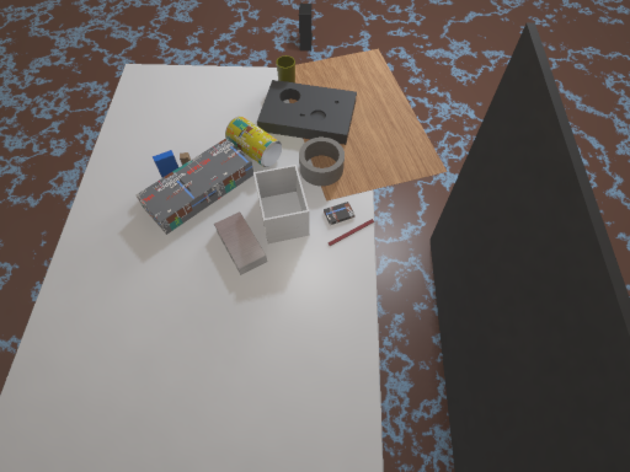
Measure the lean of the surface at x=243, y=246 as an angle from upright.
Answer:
approx. 90°
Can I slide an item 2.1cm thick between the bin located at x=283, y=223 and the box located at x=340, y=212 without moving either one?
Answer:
yes
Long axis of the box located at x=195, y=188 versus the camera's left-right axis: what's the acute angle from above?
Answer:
approx. 43°
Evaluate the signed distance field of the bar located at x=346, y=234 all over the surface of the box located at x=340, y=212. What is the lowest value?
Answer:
approx. 2.3cm
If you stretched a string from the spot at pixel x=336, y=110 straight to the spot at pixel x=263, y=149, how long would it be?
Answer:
approx. 21.8cm
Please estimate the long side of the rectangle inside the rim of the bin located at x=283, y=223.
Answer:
approx. 10.9cm
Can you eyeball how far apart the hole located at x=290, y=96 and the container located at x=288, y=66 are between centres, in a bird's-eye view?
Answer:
approx. 8.2cm
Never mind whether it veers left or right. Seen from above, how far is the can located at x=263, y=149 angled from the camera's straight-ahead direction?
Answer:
approx. 49°
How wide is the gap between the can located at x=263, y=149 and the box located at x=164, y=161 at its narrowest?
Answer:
approx. 12.1cm
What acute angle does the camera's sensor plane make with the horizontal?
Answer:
approx. 30°
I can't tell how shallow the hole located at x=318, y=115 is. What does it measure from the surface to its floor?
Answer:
approx. 0.6cm
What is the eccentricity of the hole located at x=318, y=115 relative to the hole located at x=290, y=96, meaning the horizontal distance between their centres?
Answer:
approx. 9.4cm
